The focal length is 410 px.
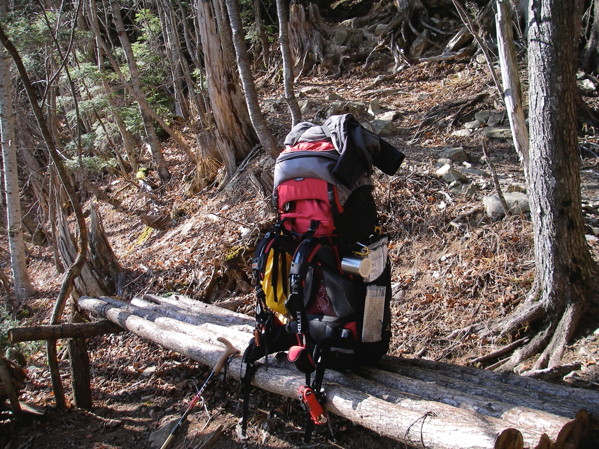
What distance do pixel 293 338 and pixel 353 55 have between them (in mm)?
12982

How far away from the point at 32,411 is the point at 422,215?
17.4 ft

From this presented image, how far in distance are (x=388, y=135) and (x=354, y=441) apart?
6.41 m

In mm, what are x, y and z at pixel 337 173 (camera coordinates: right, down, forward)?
(271, -363, 2947)

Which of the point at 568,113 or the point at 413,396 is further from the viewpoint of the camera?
the point at 568,113

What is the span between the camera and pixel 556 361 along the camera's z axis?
139 inches

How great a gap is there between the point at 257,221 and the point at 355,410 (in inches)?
176

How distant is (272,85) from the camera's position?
47.5 feet

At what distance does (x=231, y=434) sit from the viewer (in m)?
3.65

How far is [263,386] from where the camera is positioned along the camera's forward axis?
3.40m

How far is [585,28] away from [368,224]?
957 centimetres

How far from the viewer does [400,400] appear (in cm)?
275

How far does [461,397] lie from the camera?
279cm

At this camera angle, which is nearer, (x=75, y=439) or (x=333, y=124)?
(x=333, y=124)

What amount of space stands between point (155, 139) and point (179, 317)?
7.66m

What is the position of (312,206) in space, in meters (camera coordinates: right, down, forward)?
(0.10, -0.14, 3.15)

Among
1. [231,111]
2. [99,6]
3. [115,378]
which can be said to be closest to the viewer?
[115,378]

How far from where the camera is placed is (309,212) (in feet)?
10.4

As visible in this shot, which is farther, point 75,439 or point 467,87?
point 467,87

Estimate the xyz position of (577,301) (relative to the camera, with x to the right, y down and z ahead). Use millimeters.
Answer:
(2471, 683, 3646)

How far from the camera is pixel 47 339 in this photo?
429 cm

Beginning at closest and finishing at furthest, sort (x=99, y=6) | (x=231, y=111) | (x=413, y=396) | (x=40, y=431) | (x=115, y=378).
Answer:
1. (x=413, y=396)
2. (x=40, y=431)
3. (x=115, y=378)
4. (x=231, y=111)
5. (x=99, y=6)

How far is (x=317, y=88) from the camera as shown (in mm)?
12734
